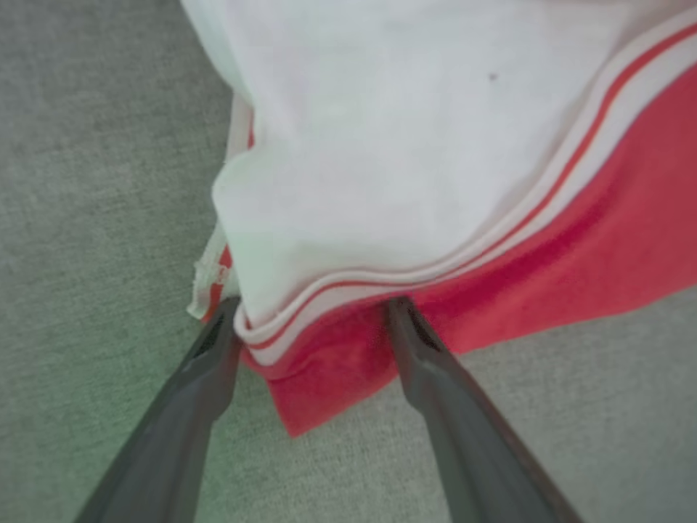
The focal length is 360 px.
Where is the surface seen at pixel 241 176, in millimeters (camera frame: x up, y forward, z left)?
(20, 81, 25)

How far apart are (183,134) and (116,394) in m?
0.068

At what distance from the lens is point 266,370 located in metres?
0.094

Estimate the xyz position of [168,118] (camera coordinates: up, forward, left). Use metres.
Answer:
(0.034, 0.080, 0.043)

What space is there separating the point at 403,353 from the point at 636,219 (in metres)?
0.086

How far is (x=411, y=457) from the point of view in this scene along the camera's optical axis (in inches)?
4.47

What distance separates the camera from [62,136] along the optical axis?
7.6 cm

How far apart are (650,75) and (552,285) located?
0.067 metres

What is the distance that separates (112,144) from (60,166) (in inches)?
0.52

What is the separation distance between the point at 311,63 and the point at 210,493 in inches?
4.70

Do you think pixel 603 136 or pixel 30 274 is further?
pixel 603 136

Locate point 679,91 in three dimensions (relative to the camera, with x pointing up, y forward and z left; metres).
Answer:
(0.050, 0.107, -0.098)

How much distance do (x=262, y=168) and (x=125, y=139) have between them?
3.3cm

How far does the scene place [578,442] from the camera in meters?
0.127

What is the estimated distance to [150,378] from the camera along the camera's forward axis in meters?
0.089

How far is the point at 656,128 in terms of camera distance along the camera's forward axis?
108 millimetres

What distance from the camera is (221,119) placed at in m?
0.083

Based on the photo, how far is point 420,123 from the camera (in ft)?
0.296

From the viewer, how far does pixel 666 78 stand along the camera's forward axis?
10.5 centimetres

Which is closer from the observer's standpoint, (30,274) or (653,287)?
(30,274)
